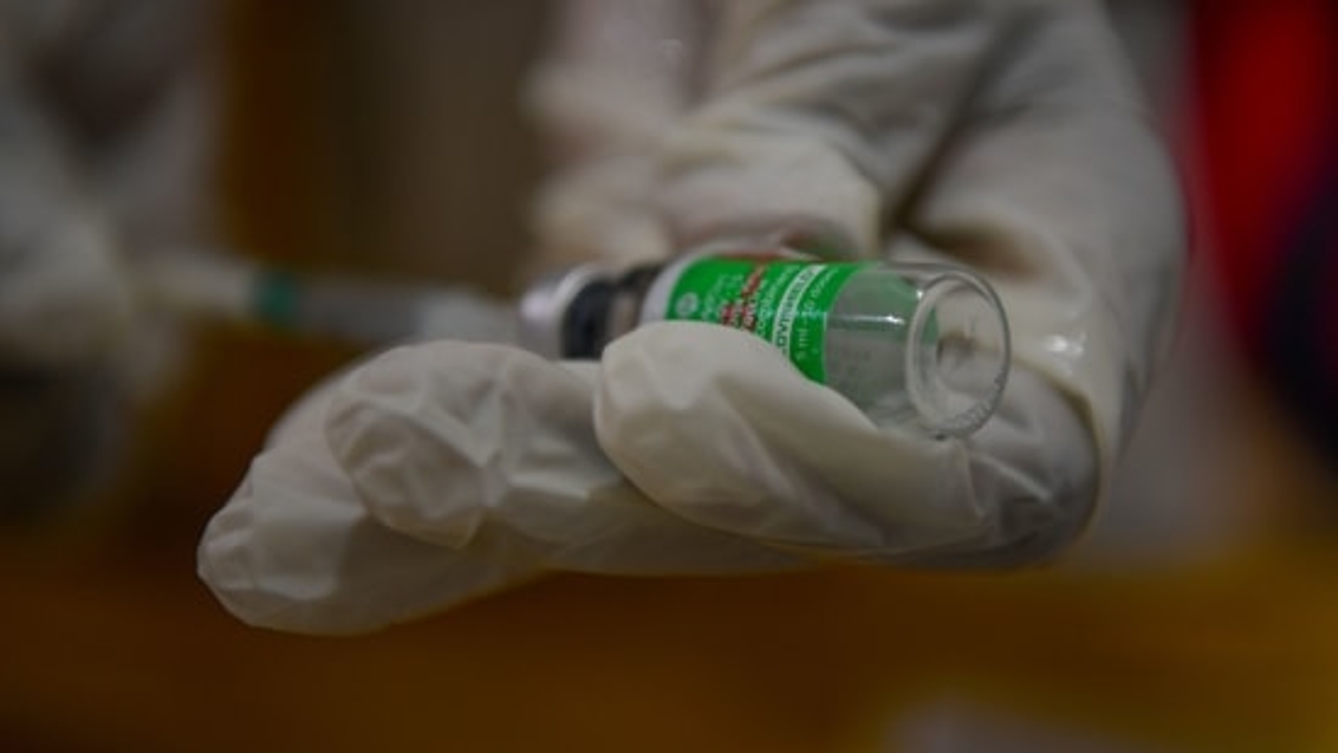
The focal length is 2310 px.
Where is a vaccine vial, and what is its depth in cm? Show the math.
Pixel: (812, 322)
Edge pixels: (534, 288), (1007, 352)
Size in the image = sqrt((1007 - 534)^2 + (352 - 288)^2) = 477 px
Real size: about 4.7 cm
Distance = focal length * real size / size in the image = 2310 * 4.7 / 477 = 22.8 cm
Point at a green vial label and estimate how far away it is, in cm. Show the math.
Pixel: (766, 300)
Edge pixels: (673, 286), (827, 313)
Size in the image = sqrt((827 - 673)^2 + (313 - 286)^2) = 156 px
Real size: about 1.6 cm
Distance = focal length * real size / size in the image = 2310 * 1.6 / 156 = 23.7 cm
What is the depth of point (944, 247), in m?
0.269
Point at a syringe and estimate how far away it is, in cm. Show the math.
Pixel: (320, 300)
Edge pixels: (135, 276), (515, 325)
Size in the image = sqrt((515 - 135)^2 + (325 - 276)^2) = 383 px
Real size: about 5.9 cm
Distance = focal length * real size / size in the image = 2310 * 5.9 / 383 = 35.6 cm
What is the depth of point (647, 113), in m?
0.321
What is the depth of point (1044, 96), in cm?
26.9
